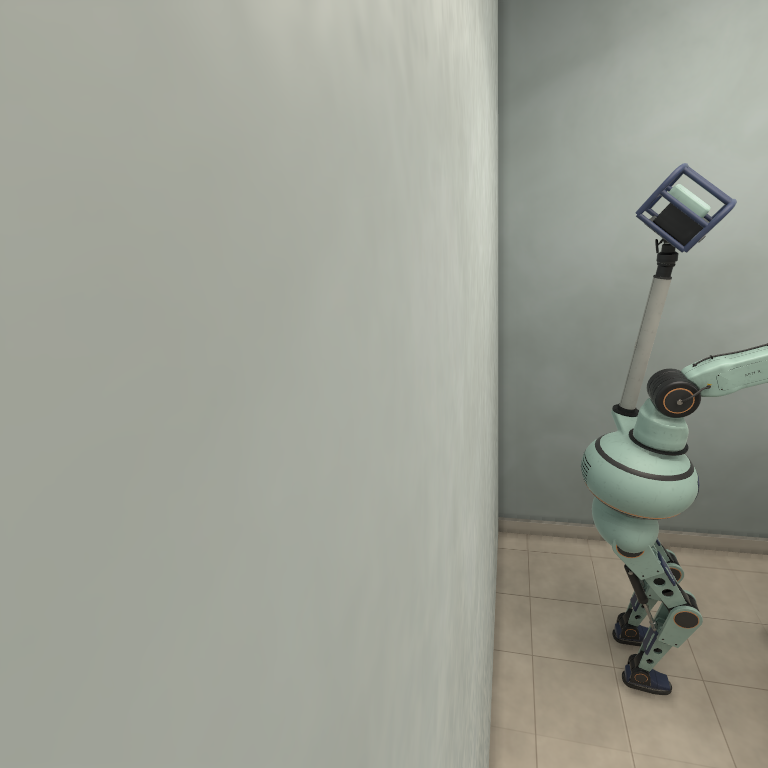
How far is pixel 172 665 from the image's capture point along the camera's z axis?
83 millimetres

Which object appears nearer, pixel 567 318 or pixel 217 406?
pixel 217 406

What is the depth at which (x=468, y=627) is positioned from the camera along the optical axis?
27.76 inches

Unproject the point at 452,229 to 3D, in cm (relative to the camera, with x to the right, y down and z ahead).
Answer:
(6.7, -15.2, 46.9)

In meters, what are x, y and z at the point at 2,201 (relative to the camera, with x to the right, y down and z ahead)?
(-0.044, -0.021, 0.055)

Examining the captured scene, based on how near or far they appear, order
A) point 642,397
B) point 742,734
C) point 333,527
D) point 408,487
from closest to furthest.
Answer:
point 333,527 → point 408,487 → point 742,734 → point 642,397

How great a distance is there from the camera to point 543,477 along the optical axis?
2425 mm

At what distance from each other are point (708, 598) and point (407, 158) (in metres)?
2.519

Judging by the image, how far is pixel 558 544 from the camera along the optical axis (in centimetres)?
246.0

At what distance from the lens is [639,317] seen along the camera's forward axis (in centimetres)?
202.5

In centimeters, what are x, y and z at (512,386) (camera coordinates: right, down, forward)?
(61.2, 1.2, 227.8)

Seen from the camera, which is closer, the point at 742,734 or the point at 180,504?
the point at 180,504

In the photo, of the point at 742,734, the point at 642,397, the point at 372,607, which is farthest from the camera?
the point at 642,397

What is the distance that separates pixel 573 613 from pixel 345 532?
2.275 m

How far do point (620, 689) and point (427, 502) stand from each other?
1.935m

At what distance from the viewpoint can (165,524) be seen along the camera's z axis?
81mm

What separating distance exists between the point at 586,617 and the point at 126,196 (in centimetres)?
239.9

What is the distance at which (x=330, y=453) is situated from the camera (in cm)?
15.6

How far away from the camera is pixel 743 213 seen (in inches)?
70.77

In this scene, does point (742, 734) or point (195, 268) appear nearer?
point (195, 268)

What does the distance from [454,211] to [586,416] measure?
1997 millimetres

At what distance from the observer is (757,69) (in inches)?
64.23

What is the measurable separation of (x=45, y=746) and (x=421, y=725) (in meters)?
0.332
